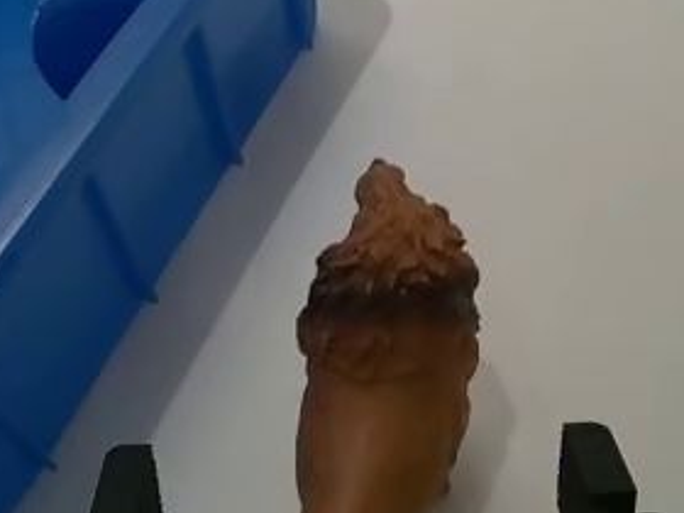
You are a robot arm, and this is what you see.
Between point [592, 382] and the brown doll seen at [382, 443], the one that lies farther from the camera is point [592, 382].
Point [111, 196] has a depth from the camera of 20.5 centimetres.
Point [480, 453] is at a depth of 21.8 centimetres.
The camera's distance to point [624, 123] comes out to 26.7 centimetres.
Point [130, 301] lies at roughly 23.6 centimetres from the camera.
Point [145, 309] sits 24.3 centimetres from the camera.
From where the picture was taken, point [570, 399] is about 22.4 centimetres away.
